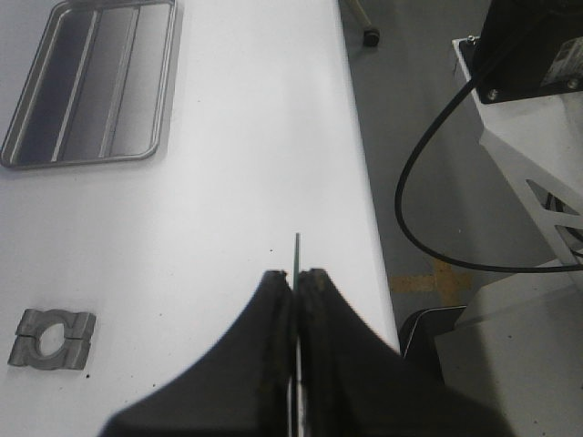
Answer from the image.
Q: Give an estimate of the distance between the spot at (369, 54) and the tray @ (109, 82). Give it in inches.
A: 47.1 inches.
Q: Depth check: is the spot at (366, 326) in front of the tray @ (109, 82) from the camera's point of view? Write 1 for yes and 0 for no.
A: 1
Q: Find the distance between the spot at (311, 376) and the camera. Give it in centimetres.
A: 8.5 centimetres.
